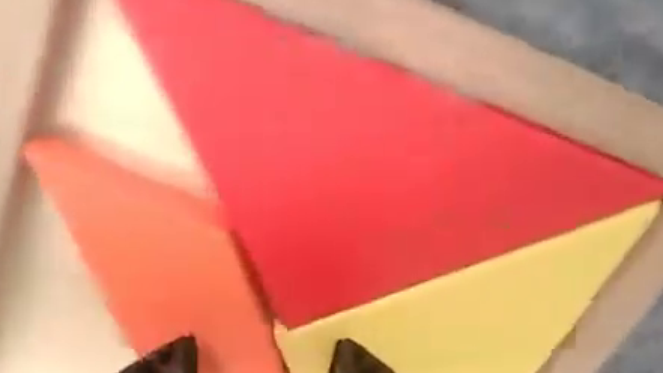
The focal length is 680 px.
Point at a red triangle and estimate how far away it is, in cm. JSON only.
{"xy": [367, 181], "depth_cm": 10.9}
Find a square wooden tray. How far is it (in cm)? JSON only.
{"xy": [20, 336], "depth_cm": 13.3}
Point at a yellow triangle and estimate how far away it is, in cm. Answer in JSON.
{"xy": [468, 336], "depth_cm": 12.4}
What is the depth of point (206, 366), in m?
0.132
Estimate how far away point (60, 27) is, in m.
0.102
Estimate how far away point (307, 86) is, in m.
0.101
